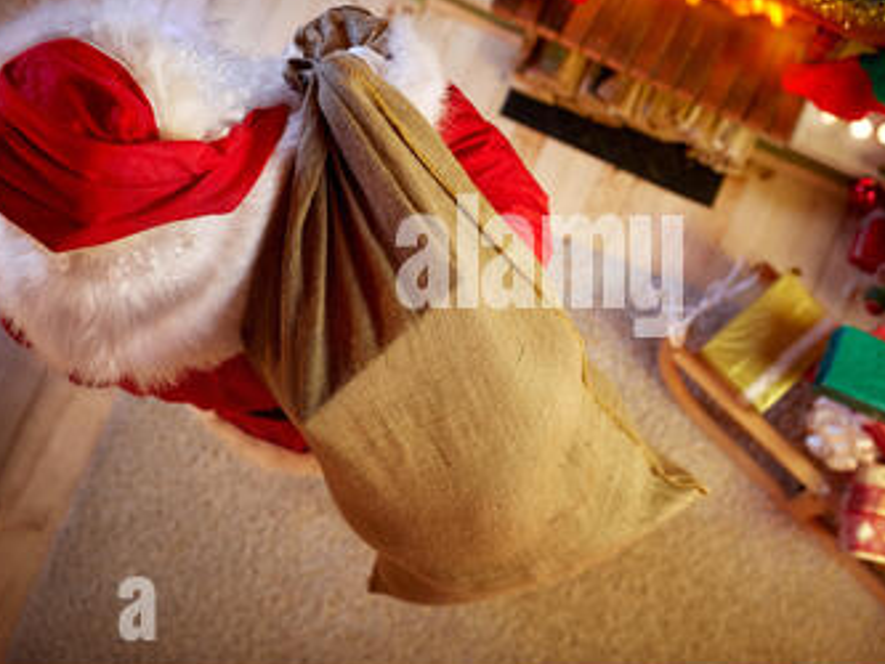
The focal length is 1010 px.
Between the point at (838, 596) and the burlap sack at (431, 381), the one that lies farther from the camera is the point at (838, 596).
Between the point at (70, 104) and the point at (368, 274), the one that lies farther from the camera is the point at (368, 274).
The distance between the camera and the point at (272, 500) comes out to 1.97 m.
